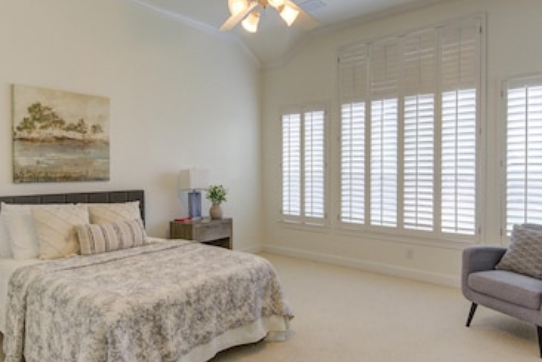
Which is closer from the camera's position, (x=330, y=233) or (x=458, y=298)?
(x=458, y=298)

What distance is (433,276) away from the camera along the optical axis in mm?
4730

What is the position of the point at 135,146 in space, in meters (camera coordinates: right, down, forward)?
(-1.61, -0.42, 4.59)

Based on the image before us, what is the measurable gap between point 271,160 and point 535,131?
3503 mm

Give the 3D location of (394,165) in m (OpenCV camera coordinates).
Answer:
(1.54, -0.20, 4.98)

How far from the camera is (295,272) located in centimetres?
522

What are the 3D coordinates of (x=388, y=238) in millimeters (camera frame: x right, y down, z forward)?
(1493, 721, 5086)

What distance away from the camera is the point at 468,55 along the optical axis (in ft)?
14.5

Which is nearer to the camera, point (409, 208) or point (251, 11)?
point (251, 11)

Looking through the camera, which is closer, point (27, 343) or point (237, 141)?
point (27, 343)

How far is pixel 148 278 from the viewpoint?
274 centimetres

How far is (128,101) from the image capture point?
4.50 metres

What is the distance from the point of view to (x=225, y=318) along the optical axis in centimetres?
286

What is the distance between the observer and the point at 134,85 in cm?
456

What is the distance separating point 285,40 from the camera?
18.7 feet

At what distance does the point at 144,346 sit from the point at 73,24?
3320mm

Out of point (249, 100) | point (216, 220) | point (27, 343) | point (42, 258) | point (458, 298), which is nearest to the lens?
point (27, 343)

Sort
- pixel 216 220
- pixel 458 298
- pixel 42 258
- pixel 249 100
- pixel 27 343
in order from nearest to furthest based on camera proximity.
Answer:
pixel 27 343
pixel 42 258
pixel 458 298
pixel 216 220
pixel 249 100

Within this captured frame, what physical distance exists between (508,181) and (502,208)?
0.29 metres

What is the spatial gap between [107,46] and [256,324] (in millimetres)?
3327

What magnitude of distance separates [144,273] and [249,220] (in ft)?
11.1

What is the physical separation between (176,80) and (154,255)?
2590mm

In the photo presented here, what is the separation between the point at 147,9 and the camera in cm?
463
